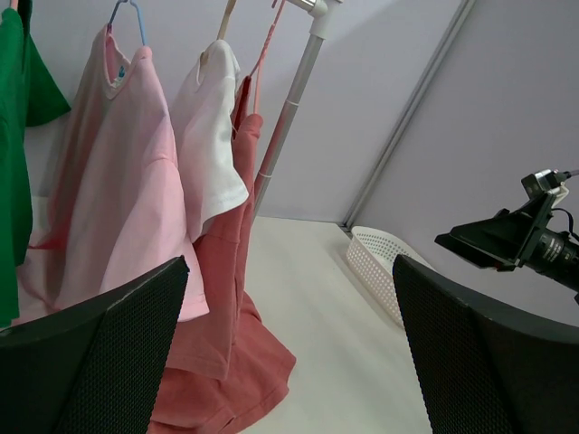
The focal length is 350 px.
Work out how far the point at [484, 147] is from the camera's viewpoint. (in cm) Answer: about 92.7 centimeters
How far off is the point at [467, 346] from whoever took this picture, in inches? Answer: about 3.4 inches
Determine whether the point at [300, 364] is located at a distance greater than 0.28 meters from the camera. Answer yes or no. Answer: yes
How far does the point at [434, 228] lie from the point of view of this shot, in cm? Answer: about 102.9 centimeters
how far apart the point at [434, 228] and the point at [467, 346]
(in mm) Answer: about 1013 millimeters
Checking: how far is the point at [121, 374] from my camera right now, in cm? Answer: about 9.2 centimeters
